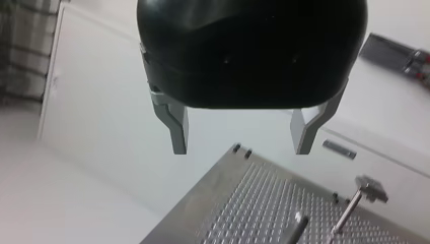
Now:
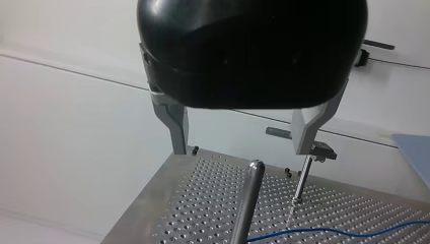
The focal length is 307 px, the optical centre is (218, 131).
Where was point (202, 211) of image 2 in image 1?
[242, 220]
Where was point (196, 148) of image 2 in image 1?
[249, 152]
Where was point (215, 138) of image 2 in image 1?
[270, 139]
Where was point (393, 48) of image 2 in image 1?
out of view
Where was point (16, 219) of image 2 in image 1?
[81, 169]
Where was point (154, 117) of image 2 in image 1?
hidden
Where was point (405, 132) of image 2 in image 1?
out of view
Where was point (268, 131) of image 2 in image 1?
[325, 144]
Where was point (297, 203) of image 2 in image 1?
[336, 234]
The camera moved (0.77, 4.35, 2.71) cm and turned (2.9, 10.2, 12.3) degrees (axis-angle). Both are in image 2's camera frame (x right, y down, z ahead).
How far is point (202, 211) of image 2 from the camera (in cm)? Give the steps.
Match in image 1: (242, 220)
Lens distortion: small
Without the rotation = (242, 220) rotated by (-2.9, -10.2, -12.3) degrees = (208, 235)
Shift in y = 235 - 211 = 24 px
Pixels from centre = 235 - 131 = 104 px
Depth = (focal length * move down - pixels from centre * move ahead) / shift = (307 * 4.35 - 104 * 2.71) / 24 = (1335.45 - 281.84) / 24 = 1053.61 / 24 = 43.9 cm
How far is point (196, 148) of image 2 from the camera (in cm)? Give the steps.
Match in image 1: (249, 152)
Lens distortion: small
Without the rotation = (249, 152) rotated by (-2.9, -10.2, -12.3) degrees = (200, 166)
Shift in y = 166 - 148 = 18 px
Pixels from centre = 166 - 131 = 35 px
Depth = (focal length * move down - pixels from centre * move ahead) / shift = (307 * 4.35 - 35 * 2.71) / 18 = (1335.45 - 94.85) / 18 = 1240.6 / 18 = 68.9 cm
